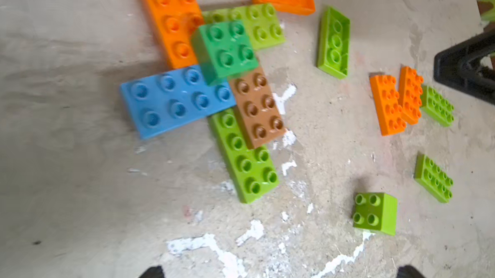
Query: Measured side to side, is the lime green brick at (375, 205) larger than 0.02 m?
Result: yes
